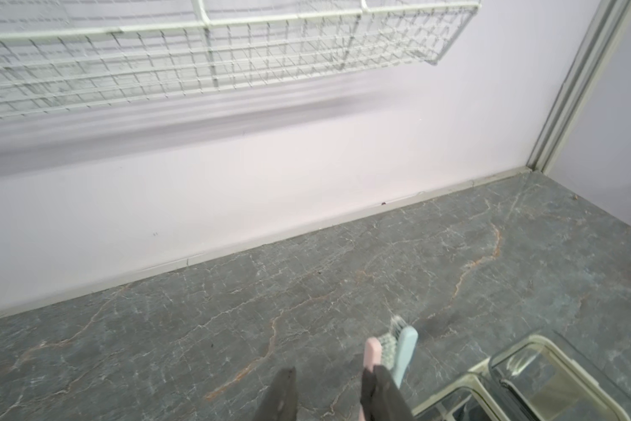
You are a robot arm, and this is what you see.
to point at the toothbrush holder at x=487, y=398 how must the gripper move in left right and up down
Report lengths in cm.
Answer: Right: 12.0 cm and down: 11.7 cm.
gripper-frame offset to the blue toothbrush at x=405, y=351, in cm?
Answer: Right: 4.5 cm, down: 4.8 cm and forward: 5.2 cm.
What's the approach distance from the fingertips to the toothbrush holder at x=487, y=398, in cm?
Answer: Approx. 7.1 cm.
